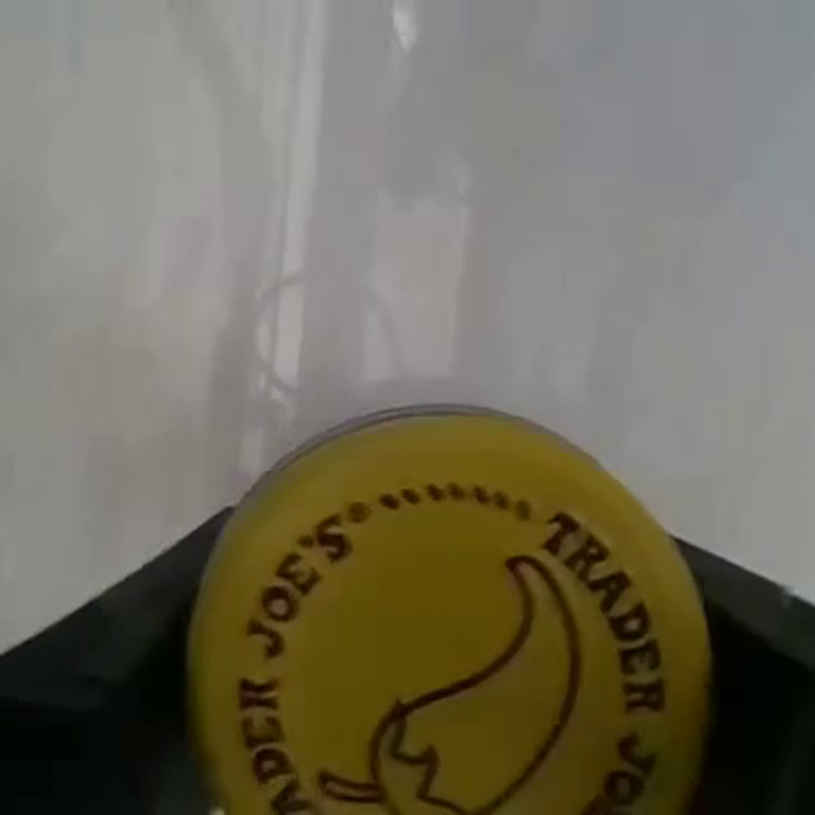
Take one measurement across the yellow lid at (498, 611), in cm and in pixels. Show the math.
Actual size ≈ 4.7 cm
Edges: (193, 611), (702, 611)
Size in pixels = 702 − 193 = 509 px
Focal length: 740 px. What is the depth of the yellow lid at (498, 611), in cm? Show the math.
Depth = focal length × actual size / size in pixels = 740 × 4.7 / 509 = 6.8 cm
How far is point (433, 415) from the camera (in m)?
0.07
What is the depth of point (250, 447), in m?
0.18
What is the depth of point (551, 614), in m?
0.07
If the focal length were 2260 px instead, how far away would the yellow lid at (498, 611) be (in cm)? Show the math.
Depth = focal length × actual size / size in pixels = 2260 × 4.7 / 509 = 20.9 cm
